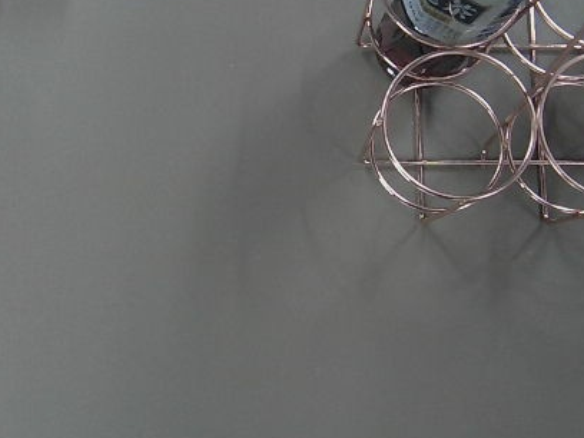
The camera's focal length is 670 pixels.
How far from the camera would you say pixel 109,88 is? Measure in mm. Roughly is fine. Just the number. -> 486
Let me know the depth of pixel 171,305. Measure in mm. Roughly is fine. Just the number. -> 467
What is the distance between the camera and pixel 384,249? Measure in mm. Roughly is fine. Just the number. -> 473
